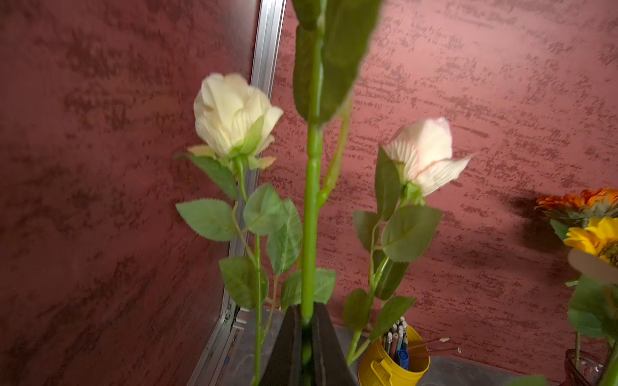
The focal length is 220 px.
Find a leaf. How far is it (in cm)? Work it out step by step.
Pixel: (207, 215)
Endpoints: (188, 224), (232, 216)
Size in pixels = √((232 - 188)² + (224 - 216)²) = 45 px
True size ≈ 3.7 cm
Depth = focal length × true size / size in pixels = 220 × 3.7 / 45 = 18.1 cm
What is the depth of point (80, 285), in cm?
13.4
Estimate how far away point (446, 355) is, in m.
0.525
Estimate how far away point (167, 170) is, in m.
0.193
